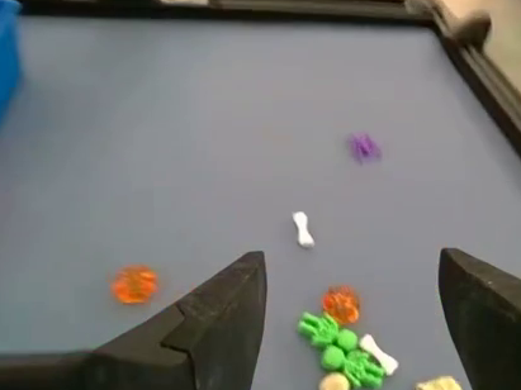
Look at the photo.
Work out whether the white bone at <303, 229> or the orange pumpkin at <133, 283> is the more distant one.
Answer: The white bone is the more distant one.
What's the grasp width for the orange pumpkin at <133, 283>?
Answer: roughly 2.7 centimeters
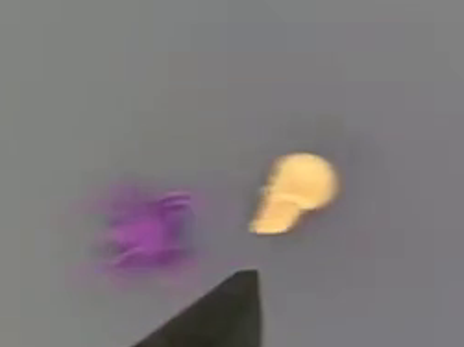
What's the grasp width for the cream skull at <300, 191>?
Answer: roughly 1.7 centimeters
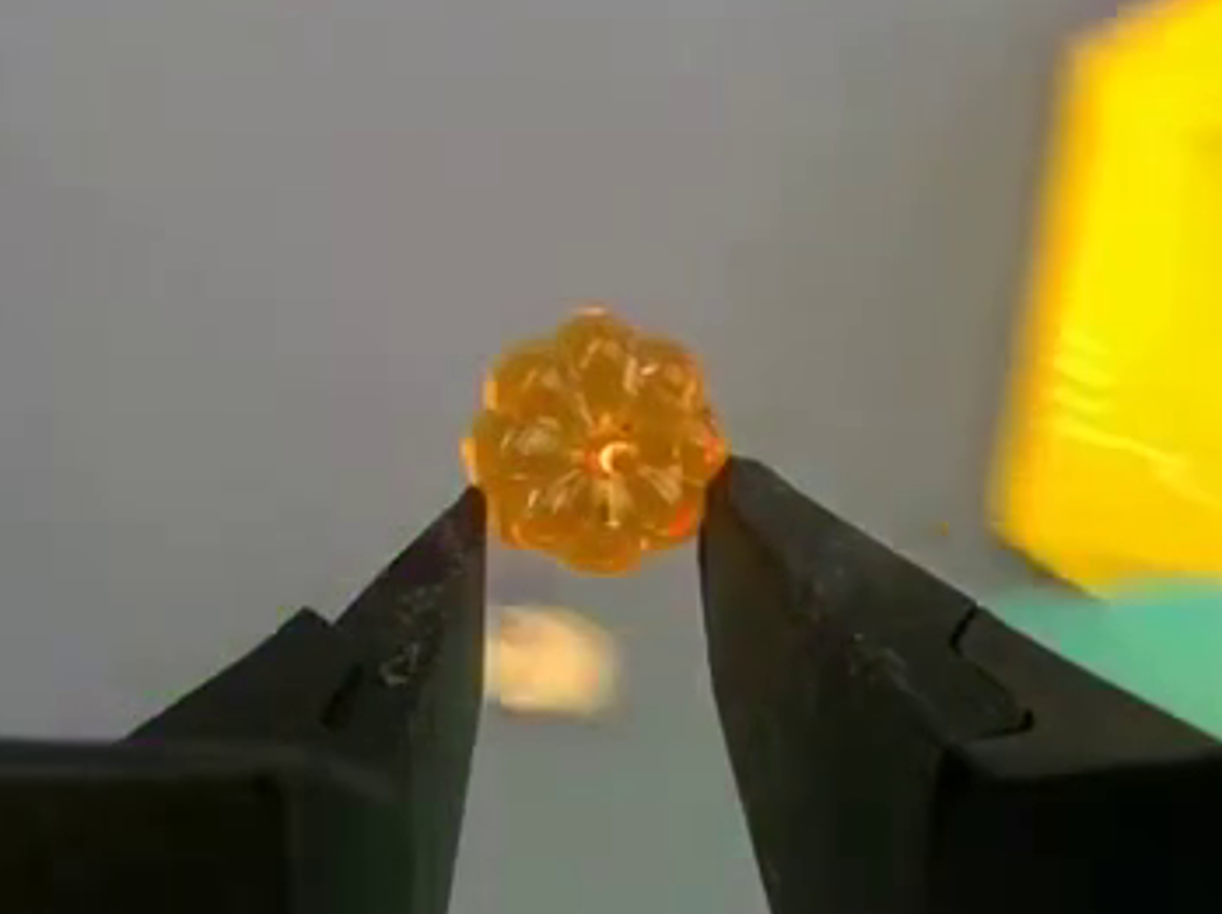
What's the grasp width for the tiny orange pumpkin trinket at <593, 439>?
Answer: roughly 2.1 centimeters
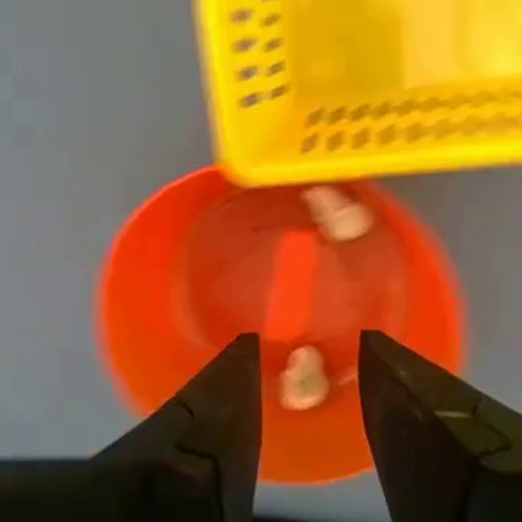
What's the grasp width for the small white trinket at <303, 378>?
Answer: roughly 1.9 centimeters
